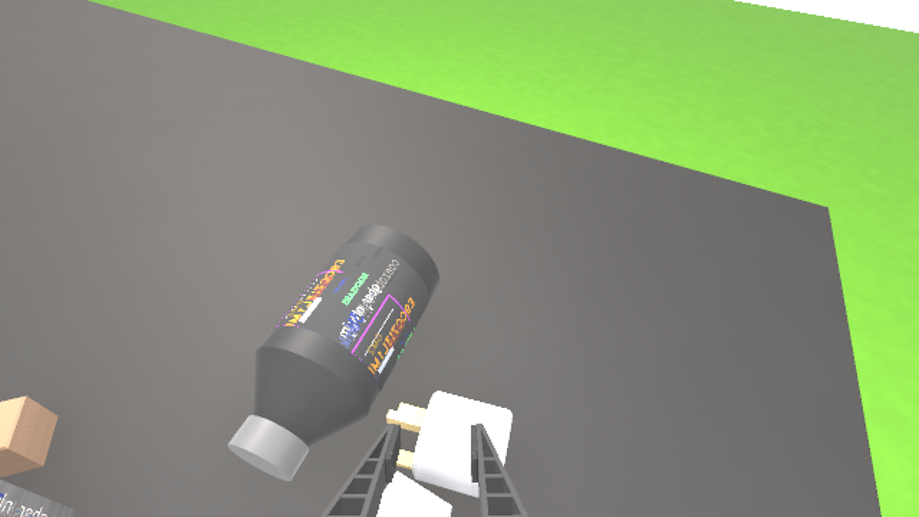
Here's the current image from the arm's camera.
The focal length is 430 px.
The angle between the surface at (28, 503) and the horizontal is 90 deg.
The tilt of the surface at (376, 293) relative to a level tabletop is 28 deg.
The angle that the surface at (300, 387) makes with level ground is 39 deg.
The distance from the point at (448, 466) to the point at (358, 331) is 70 millimeters.
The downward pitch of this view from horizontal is 47 deg.
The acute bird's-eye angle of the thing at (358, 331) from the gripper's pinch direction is 69 deg.
